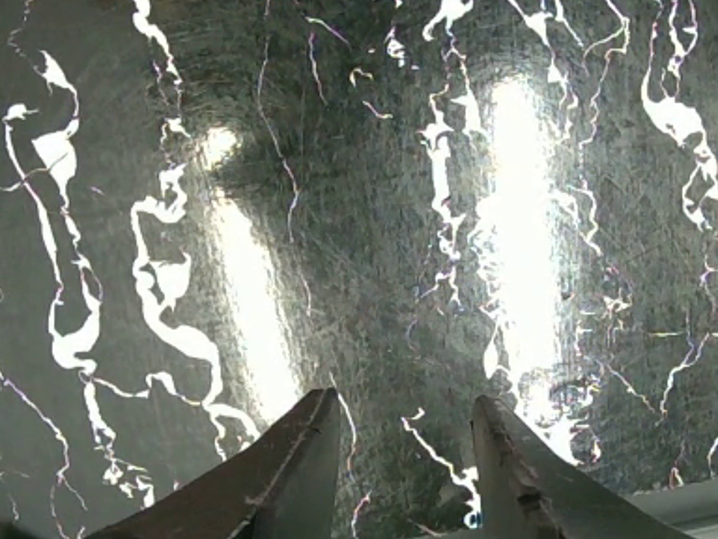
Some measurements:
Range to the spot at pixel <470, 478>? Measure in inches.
About 13.0 in.
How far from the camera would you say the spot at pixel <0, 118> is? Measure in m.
About 0.281 m.
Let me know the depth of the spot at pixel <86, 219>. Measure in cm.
About 29.1 cm.
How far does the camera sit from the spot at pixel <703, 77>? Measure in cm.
About 29.3 cm.
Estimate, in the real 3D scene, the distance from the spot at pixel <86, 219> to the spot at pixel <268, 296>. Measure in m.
About 0.075 m.
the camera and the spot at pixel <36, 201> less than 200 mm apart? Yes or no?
No.
